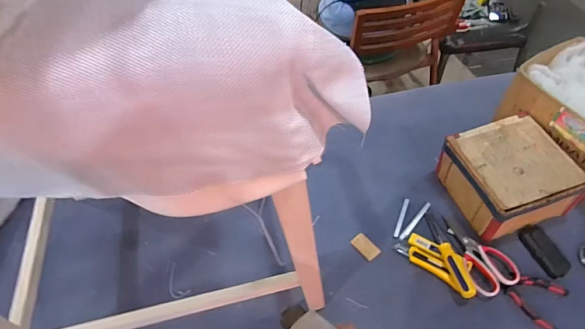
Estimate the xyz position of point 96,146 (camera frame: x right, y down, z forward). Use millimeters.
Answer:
(-141, -13, 281)

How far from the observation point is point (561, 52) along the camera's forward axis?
2.887 feet

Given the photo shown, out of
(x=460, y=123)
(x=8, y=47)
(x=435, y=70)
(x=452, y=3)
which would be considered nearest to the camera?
(x=8, y=47)

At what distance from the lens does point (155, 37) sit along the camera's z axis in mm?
250

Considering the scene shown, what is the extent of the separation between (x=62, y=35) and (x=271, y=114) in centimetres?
14.4

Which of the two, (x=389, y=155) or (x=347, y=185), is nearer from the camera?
(x=347, y=185)

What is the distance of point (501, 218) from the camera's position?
69.2cm

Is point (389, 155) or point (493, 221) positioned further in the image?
point (389, 155)

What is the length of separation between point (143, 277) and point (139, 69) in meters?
0.68

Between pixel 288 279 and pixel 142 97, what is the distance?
452 millimetres

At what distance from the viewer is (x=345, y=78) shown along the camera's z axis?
33.4 cm

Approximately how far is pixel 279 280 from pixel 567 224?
66.2 cm

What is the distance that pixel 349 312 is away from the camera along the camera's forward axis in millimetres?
743

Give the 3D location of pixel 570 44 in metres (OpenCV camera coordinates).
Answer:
(0.698, -0.301, 0.880)

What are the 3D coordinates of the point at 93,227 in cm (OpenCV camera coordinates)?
(-43.6, 13.7, 85.9)

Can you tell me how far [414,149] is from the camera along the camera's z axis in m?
1.02

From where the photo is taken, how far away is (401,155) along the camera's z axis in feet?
3.24

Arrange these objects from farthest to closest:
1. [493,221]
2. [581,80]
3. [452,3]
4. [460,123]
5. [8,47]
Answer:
[452,3] → [460,123] → [581,80] → [493,221] → [8,47]

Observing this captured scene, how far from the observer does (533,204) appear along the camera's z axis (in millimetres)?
700

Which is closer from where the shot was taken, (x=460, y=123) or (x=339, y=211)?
(x=339, y=211)

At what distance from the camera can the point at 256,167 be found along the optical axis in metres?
0.33

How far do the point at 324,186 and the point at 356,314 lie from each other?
278mm

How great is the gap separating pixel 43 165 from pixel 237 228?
57.8 cm
